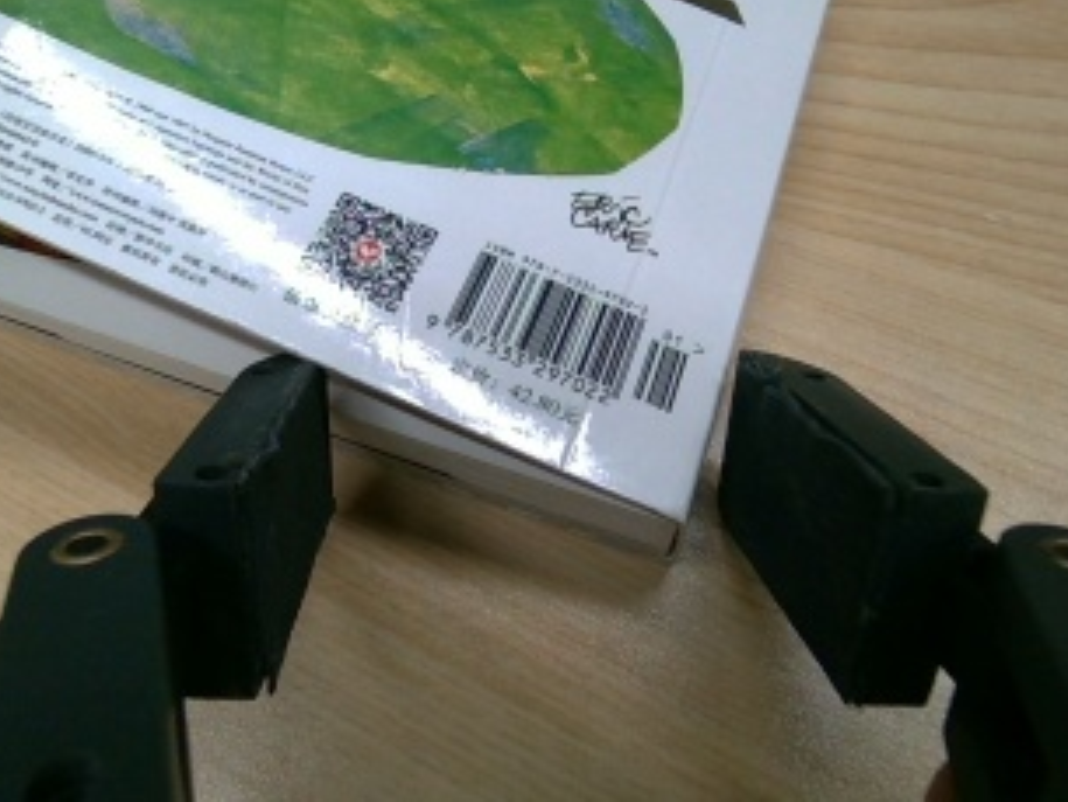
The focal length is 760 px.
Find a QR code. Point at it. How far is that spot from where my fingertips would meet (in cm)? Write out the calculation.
Where the fingertips would meet: pixel (524, 425), depth ≈ 11.2 cm
QR code: pixel (369, 246), depth ≈ 10.4 cm
Forward = object depth − fingertip depth = 10.4 − 11.2 = -0.8 cm
Right of the fingertips ≈ -2.2 cm
Down from the fingertips ≈ -2.5 cm
Total distance = √(forward² + right² + down²) = √((-0.8)² + (-2.2)² + (-2.5)²) = 3.4 cm
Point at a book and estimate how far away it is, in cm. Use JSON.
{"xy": [425, 162], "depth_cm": 11.0}
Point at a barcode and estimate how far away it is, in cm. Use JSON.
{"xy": [562, 327], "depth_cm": 10.1}
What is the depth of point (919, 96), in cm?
14.4
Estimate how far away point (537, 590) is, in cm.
10.3
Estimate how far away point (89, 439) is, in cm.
12.0
